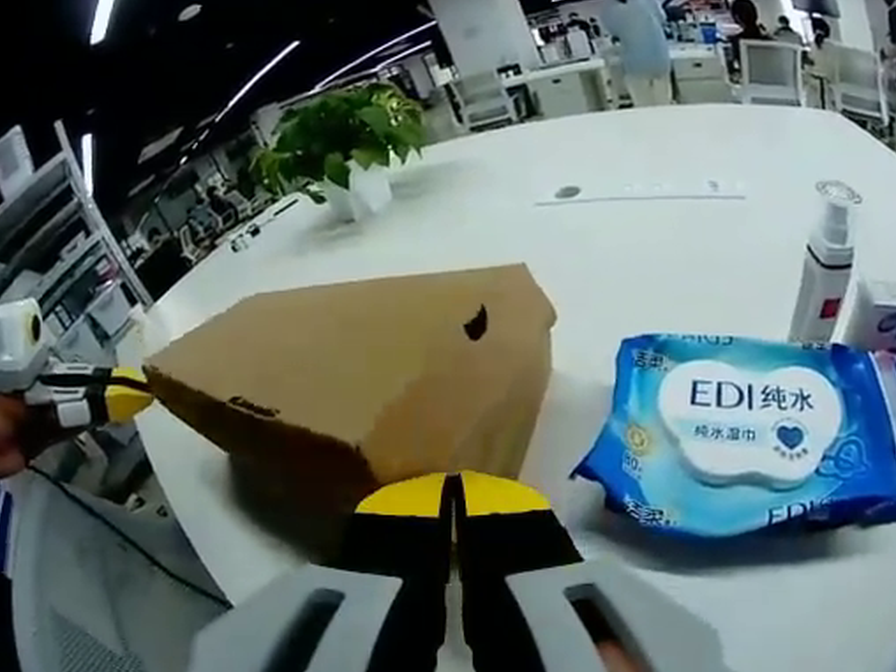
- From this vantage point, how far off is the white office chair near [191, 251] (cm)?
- around 453.7 cm
